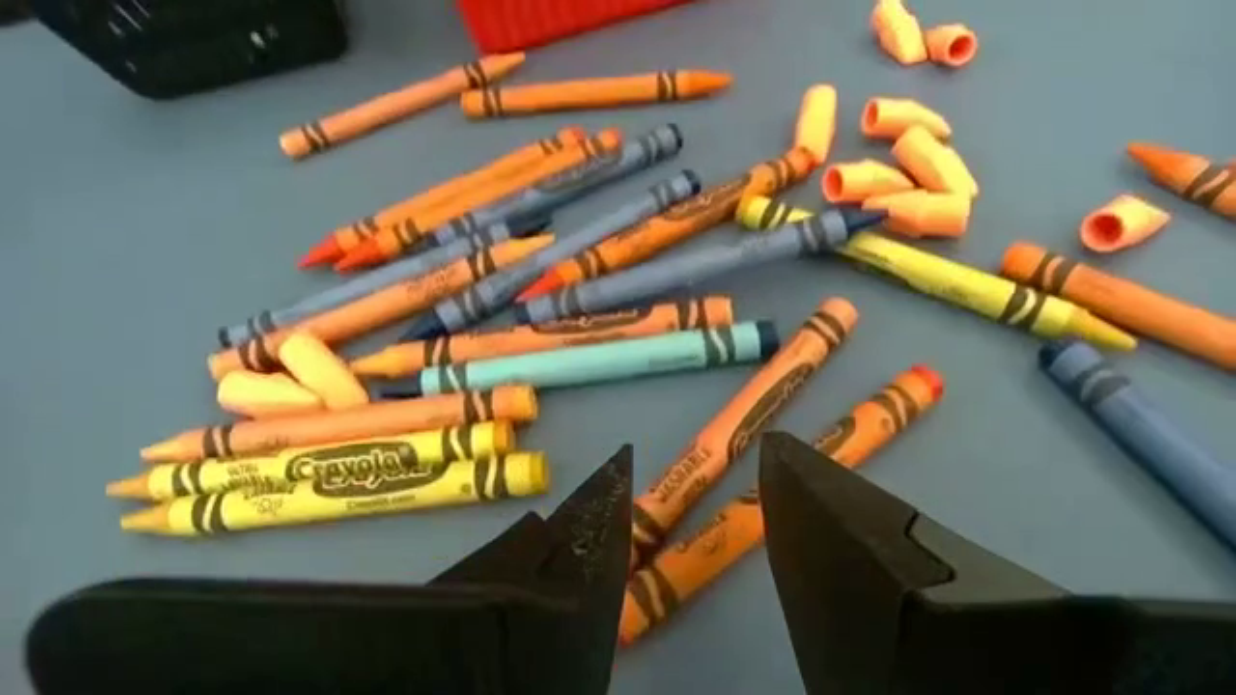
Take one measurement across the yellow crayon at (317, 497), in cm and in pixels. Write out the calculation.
True size ≈ 9.3 cm
Edge pixels: (122, 521), (548, 470)
Apparent size = √((548 - 122)² + (521 - 470)²) = 429 px
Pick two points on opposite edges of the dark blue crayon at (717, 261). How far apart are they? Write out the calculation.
True size ≈ 9.2 cm
Edge pixels: (518, 318), (882, 214)
Apparent size = √((882 - 518)² + (318 - 214)²) = 379 px
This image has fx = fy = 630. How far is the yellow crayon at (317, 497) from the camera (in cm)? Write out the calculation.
Depth = focal length × true size / apparent size = 630 × 9.3 / 429 = 13.7 cm
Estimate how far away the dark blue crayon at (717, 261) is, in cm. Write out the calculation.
Depth = focal length × true size / apparent size = 630 × 9.2 / 379 = 15.3 cm
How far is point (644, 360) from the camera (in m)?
0.14
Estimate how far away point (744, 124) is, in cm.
19.7
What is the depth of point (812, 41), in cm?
22.1
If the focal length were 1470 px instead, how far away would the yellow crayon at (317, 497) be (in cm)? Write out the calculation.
Depth = focal length × true size / apparent size = 1470 × 9.3 / 429 = 31.9 cm
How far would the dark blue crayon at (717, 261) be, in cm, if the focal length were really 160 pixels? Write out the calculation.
Depth = focal length × true size / apparent size = 160 × 9.2 / 379 = 3.9 cm
